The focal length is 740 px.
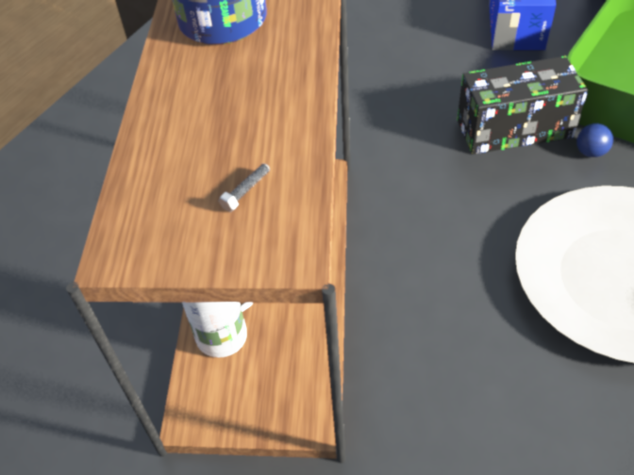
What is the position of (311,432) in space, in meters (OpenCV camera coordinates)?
(-0.005, 0.183, 0.695)

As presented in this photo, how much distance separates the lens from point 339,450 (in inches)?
26.32

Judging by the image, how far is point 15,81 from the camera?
7.896 ft

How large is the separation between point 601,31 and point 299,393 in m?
0.673

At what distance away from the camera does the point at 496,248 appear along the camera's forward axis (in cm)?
83.9

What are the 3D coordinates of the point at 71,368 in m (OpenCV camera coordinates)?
(-0.260, 0.138, 0.769)

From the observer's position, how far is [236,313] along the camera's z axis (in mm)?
710

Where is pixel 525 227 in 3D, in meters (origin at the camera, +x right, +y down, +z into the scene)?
(0.229, -0.011, 0.827)

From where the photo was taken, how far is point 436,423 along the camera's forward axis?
28.05 inches

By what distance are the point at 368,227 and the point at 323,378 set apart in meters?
0.211

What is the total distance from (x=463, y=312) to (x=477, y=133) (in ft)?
0.779

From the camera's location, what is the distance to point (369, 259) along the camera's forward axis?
838 mm

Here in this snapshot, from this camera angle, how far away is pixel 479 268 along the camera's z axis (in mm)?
823

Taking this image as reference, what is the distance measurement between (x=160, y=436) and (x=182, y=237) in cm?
27.3

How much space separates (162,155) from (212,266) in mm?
117

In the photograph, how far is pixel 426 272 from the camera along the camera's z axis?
823mm

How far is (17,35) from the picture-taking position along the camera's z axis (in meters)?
2.570
